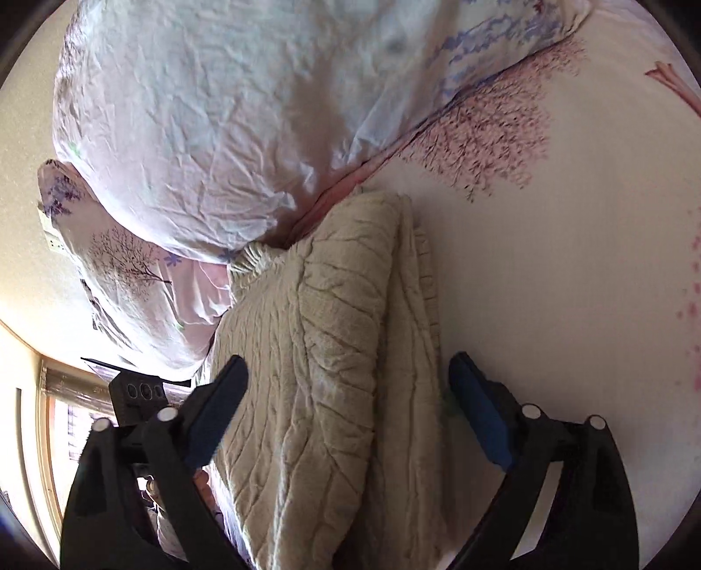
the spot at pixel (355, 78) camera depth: 11.4 cm.
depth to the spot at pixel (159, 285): 31.6 cm.
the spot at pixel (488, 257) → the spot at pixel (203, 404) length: 13.3 cm.
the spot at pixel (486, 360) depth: 10.3 cm.
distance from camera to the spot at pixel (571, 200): 8.4 cm.
